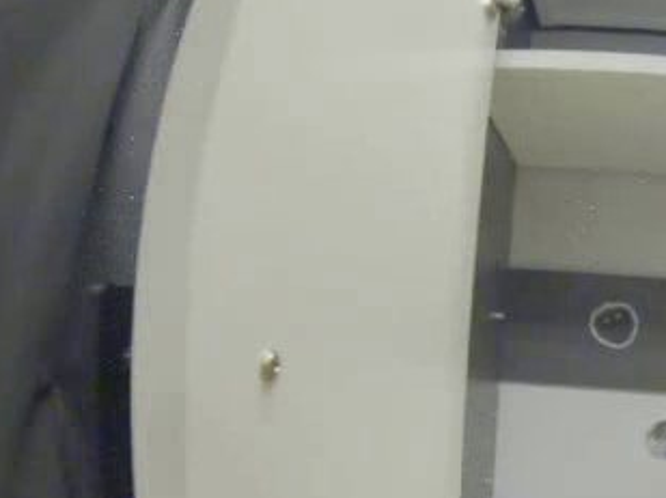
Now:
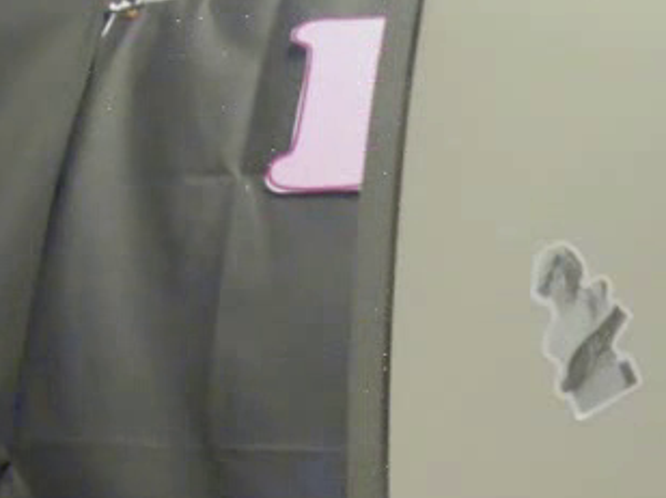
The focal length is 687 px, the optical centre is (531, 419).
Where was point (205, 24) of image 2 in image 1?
out of view
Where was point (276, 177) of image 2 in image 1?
hidden
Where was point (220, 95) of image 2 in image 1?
hidden
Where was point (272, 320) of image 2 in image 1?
hidden
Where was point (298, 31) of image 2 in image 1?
out of view
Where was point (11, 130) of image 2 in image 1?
[63, 81]
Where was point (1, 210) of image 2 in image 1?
[52, 154]
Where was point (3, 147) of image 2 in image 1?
[55, 97]
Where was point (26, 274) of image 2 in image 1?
[75, 214]
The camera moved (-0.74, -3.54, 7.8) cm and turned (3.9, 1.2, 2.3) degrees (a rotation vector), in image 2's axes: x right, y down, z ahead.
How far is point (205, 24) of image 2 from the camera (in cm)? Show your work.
Same point in image 1: out of view, so can't triangulate
Estimated depth ~ 85.2 cm
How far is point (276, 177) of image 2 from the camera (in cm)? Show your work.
Same point in image 1: hidden, so can't triangulate
Estimated depth ~ 85.3 cm
